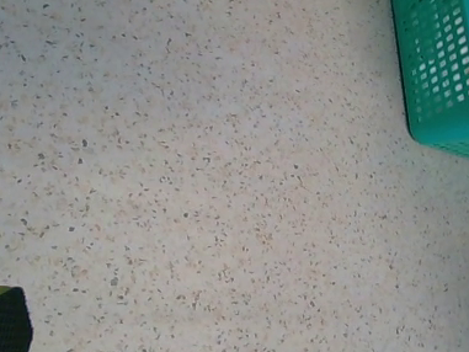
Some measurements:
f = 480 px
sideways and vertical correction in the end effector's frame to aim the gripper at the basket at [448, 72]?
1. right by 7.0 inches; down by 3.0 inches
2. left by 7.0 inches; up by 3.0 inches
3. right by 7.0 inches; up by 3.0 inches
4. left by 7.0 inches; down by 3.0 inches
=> 1
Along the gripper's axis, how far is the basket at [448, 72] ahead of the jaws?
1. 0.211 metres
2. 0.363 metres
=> 2
